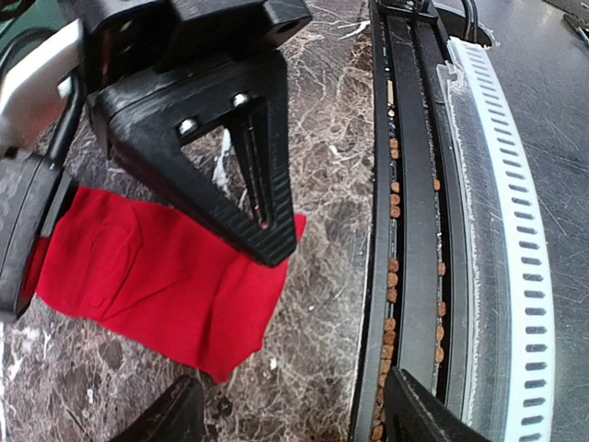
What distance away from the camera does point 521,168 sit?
18.9 centimetres

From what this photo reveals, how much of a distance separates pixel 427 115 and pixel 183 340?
0.727 ft

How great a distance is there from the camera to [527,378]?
0.417ft

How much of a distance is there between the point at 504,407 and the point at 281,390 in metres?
0.123

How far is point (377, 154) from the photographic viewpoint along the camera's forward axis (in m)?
0.198

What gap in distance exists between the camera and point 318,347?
147mm

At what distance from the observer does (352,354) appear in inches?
5.70

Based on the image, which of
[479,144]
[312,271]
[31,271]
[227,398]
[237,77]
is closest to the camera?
[31,271]

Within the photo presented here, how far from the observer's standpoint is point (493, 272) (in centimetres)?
15.6

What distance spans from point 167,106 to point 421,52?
267 millimetres

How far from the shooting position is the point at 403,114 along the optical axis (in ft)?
0.702

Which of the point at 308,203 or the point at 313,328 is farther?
the point at 308,203

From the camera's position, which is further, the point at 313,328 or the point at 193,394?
the point at 313,328

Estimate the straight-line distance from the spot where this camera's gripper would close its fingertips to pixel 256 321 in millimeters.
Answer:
29

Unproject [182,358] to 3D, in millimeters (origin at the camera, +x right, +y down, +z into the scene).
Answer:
(-52, 67, 141)

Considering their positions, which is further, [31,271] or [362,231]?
[362,231]

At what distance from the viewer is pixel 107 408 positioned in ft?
0.426

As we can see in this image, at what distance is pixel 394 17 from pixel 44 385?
1.446 feet

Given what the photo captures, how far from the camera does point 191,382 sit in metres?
0.081

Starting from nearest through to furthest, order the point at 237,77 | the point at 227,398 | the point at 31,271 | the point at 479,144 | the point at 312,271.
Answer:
the point at 31,271, the point at 237,77, the point at 227,398, the point at 312,271, the point at 479,144

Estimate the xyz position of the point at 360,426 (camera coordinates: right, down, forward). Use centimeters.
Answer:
(3.5, 9.9, 12.8)

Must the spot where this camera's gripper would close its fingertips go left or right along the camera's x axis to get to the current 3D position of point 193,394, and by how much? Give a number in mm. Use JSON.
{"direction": "left", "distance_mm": 30}

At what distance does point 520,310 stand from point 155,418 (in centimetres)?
18.7

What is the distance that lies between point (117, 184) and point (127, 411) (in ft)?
0.464

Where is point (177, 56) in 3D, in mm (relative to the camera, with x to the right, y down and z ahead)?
(-31, -46, 77)

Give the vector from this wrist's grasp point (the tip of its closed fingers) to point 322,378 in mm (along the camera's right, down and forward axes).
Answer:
(15, 24, 49)

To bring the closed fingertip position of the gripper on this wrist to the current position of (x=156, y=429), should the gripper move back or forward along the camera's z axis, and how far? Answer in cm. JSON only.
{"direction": "back", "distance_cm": 3.3}
